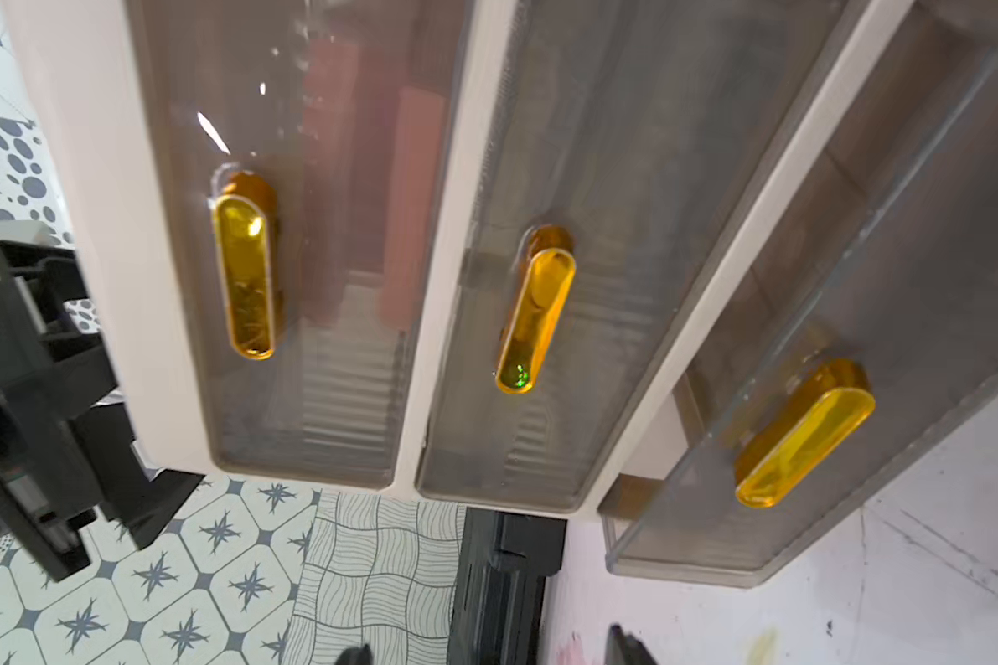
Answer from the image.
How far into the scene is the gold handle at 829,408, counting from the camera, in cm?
The gold handle at 829,408 sits about 13.7 cm away.
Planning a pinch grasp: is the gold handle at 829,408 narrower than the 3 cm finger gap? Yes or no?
Yes.
